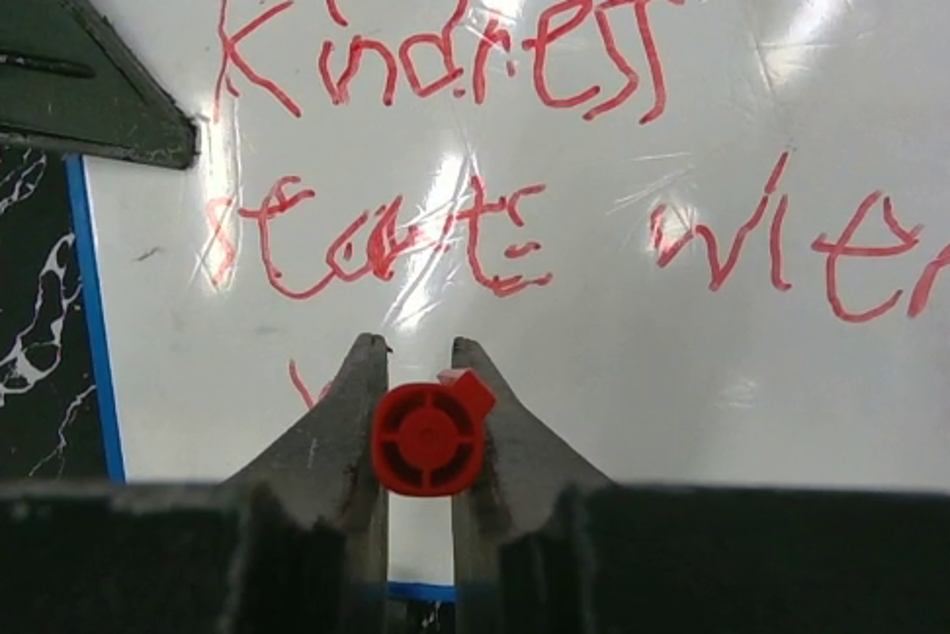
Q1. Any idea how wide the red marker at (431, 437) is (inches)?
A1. Roughly 0.5 inches

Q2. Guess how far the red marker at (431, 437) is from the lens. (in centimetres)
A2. Roughly 9.1 centimetres

